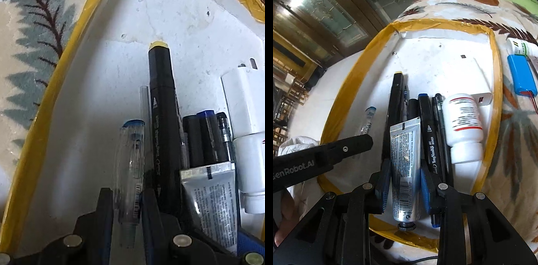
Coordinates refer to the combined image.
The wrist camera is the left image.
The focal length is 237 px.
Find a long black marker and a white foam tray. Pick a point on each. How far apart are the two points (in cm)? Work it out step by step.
Long black marker: pixel (162, 112), depth ≈ 14.8 cm
White foam tray: pixel (114, 73), depth ≈ 15.3 cm
Gap across the image ≈ 4.0 cm
Depth gap = 15.3 - 14.8 = 0.5 cm
Distance = sqrt(gap across the image^2 + depth gap^2) = sqrt(4.0^2 + 0.5^2) = 4.0 cm
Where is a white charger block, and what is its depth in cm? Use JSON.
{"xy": [249, 100], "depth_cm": 17.0}
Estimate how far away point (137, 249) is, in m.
0.136
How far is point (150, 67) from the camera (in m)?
0.157
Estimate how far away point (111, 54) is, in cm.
15.5
